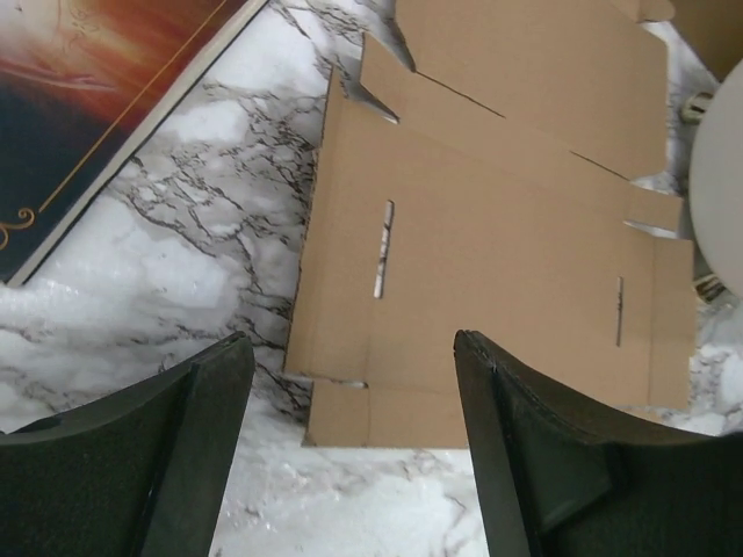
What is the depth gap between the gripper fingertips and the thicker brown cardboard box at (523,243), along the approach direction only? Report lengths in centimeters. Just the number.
11.3
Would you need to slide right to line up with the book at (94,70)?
No
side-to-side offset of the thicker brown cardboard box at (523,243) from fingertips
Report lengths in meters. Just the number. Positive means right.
0.097
